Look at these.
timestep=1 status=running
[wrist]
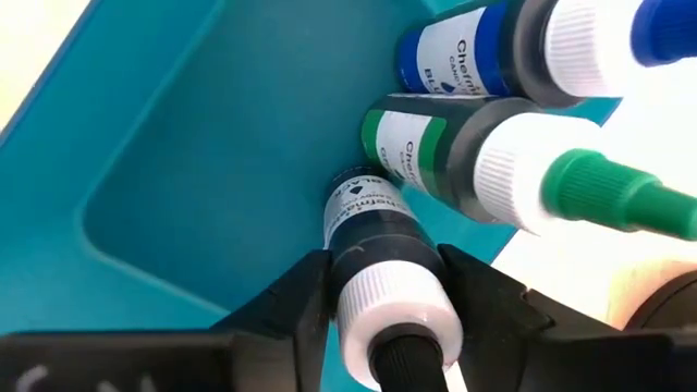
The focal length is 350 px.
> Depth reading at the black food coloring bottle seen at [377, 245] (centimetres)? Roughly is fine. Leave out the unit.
8
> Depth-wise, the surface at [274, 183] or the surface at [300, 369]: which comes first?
surface at [300, 369]
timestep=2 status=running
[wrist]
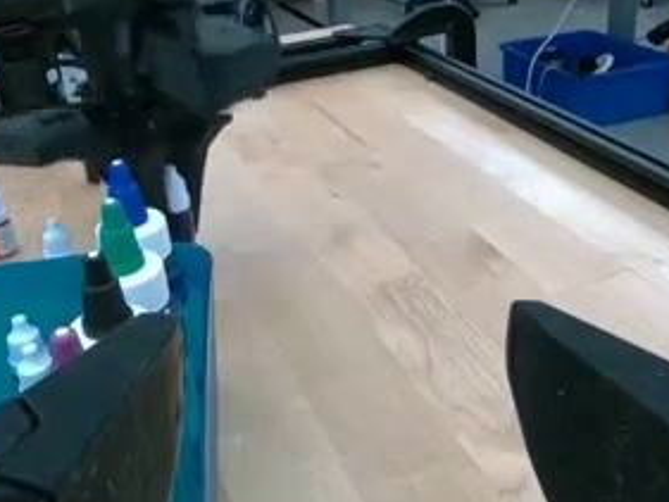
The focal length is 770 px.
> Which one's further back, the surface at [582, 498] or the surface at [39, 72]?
surface at [39, 72]
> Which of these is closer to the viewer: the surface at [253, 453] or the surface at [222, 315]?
surface at [253, 453]
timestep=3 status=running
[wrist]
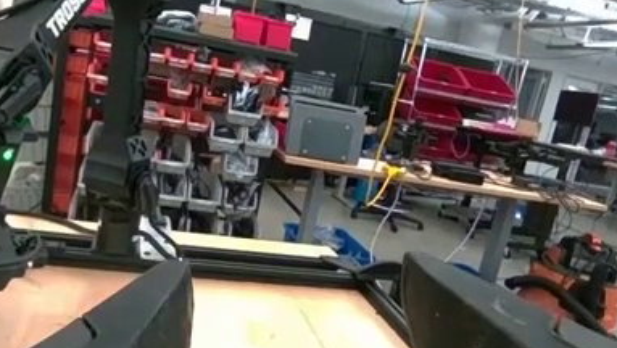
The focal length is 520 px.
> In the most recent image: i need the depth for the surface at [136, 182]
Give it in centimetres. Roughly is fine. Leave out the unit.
65
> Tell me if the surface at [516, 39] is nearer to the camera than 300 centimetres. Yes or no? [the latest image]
No
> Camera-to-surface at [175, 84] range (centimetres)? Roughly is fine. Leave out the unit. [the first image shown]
12
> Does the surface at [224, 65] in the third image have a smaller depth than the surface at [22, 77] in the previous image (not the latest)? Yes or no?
No
